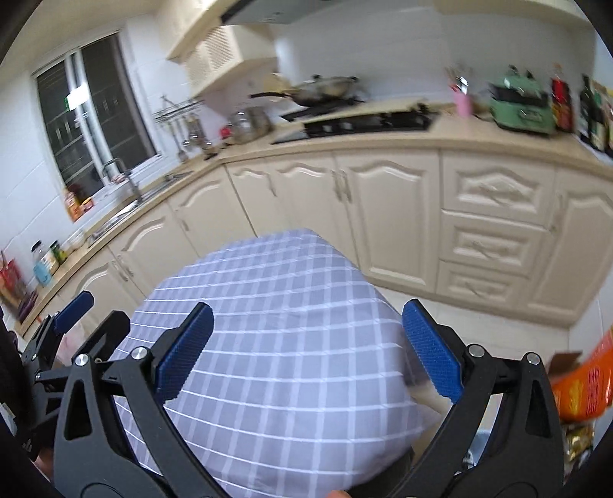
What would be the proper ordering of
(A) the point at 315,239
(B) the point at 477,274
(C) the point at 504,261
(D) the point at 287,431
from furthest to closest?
(B) the point at 477,274 > (C) the point at 504,261 > (A) the point at 315,239 > (D) the point at 287,431

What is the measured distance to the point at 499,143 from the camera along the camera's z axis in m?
0.464

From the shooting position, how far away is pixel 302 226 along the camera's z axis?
1275 millimetres

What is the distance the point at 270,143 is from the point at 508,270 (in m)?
1.268

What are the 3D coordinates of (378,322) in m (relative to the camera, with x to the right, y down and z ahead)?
(0.090, 0.111, 0.283)

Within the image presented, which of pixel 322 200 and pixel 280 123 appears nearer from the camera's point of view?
pixel 322 200

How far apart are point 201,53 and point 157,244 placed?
4.499 ft

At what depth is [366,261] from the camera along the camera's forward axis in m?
1.137

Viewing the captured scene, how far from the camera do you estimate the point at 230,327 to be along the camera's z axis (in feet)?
1.134

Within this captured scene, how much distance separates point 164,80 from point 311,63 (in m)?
1.206

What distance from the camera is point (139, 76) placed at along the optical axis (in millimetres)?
1157

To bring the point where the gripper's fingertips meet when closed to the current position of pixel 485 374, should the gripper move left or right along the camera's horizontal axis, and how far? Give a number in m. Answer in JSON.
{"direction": "right", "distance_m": 0.058}

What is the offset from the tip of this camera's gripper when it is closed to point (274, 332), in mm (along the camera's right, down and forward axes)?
(-49, 100, 188)

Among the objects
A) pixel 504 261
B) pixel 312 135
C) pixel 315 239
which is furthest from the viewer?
pixel 312 135

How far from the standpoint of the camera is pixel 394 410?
186 mm

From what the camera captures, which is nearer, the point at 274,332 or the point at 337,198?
the point at 274,332

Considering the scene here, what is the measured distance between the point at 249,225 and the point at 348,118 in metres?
0.999

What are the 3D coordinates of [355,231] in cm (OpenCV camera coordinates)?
(21.3, -2.5, 105.1)

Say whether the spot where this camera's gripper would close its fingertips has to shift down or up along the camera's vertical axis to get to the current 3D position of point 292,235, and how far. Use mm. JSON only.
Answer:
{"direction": "up", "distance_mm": 41}

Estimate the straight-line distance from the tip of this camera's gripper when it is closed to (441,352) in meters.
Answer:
0.076

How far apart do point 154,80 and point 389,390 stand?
2.200m

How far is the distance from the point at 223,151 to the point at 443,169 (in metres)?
1.530

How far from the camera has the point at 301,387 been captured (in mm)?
237

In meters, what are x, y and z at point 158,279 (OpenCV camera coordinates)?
(-0.856, 0.245, 1.142)

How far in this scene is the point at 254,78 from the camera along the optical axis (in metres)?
1.478

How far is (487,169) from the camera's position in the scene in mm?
533

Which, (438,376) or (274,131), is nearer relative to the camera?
(438,376)
